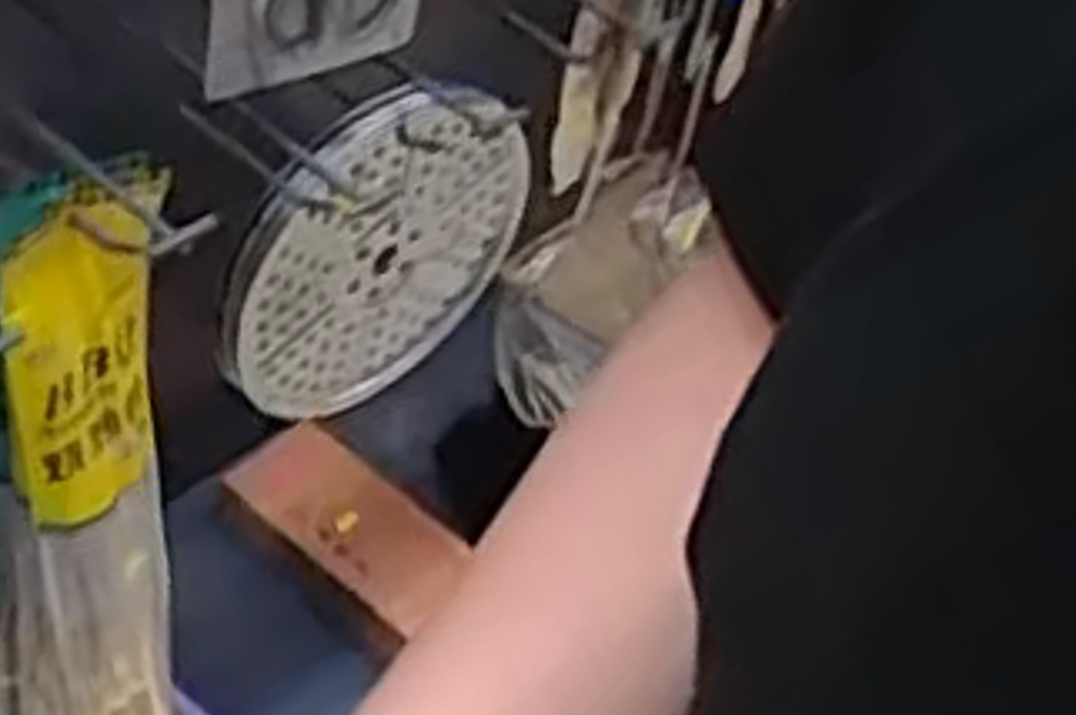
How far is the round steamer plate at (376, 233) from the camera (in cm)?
110.7
